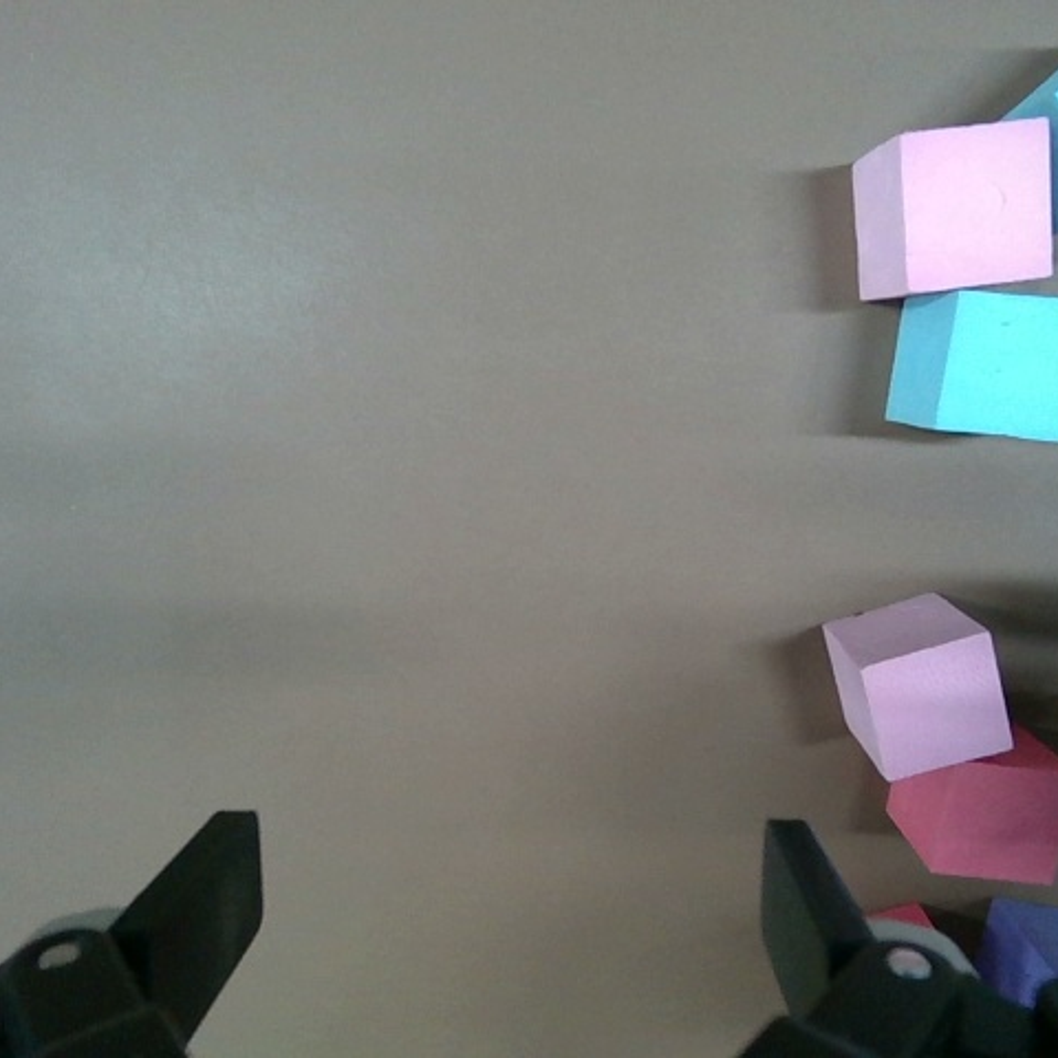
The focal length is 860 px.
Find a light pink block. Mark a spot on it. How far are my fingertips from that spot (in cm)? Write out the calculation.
Where the fingertips would meet: at (512, 861), depth ~ 16.4 cm
Light pink block: at (948, 199), depth ~ 34.4 cm
Forward = object depth - fingertip depth = 34.4 - 16.4 = 18.0 cm
Right of the fingertips ~ 16.5 cm
Down from the fingertips ~ -20.0 cm
Straight-line distance = sqrt(forward**2 + right**2 + down**2) = sqrt(18.0**2 + 16.5**2 + (-20.0)**2) = 31.6 cm
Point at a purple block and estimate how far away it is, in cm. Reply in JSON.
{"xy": [1032, 946], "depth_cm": 44.2}
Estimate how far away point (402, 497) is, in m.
0.431
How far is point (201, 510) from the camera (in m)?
0.433
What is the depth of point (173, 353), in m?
0.418
